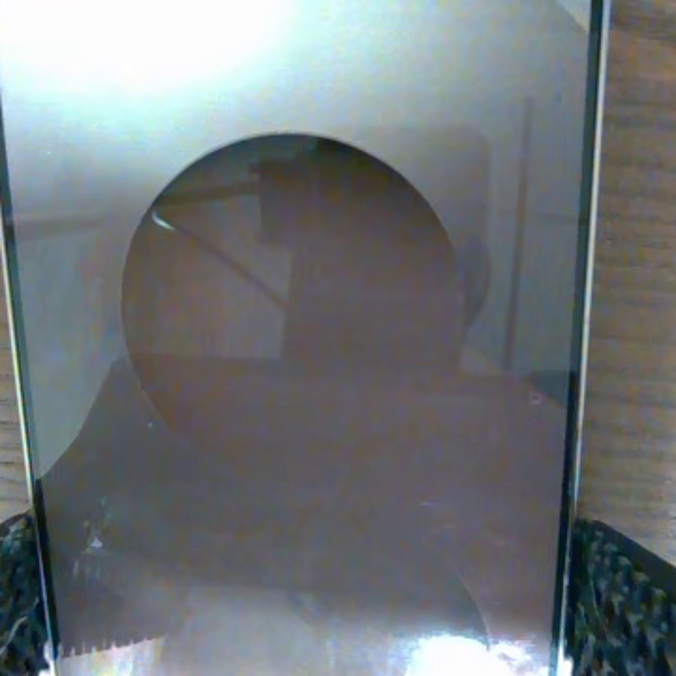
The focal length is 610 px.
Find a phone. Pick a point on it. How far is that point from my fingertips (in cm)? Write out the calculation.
Where the fingertips would meet: at (319, 554), depth ≈ 9.5 cm
Phone: at (297, 169), depth ≈ 7.7 cm
Ahead = object depth - fingertip depth = 7.7 - 9.5 = -1.8 cm
Right of the fingertips ≈ -0.3 cm
Down from the fingertips ≈ -5.5 cm
Distance = √(ahead² + right² + down²) = √((-1.8)² + (-0.3)² + (-5.5)²) = 5.8 cm
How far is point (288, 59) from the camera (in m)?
0.074
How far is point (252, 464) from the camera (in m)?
0.085
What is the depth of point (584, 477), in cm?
9.4
